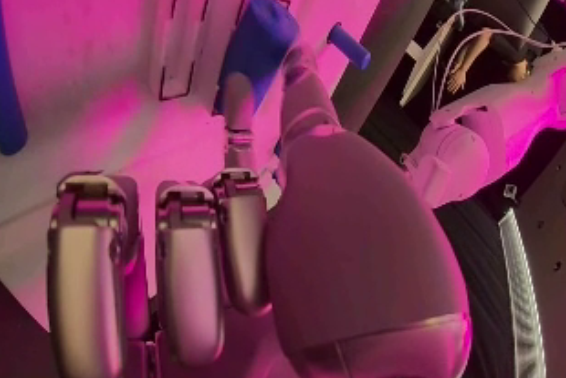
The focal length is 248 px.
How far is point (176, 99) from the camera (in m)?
0.146
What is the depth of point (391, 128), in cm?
188.7
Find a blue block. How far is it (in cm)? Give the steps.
Pixel: (256, 48)
Endpoints: (231, 43), (283, 61)
Apparent size = √((283 − 231)² + (61 − 43)²) = 55 px
Actual size ≈ 2.9 cm
Depth = focal length × actual size ÷ apparent size = 248 × 2.9 ÷ 55 = 13.1 cm
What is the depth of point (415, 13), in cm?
46.9
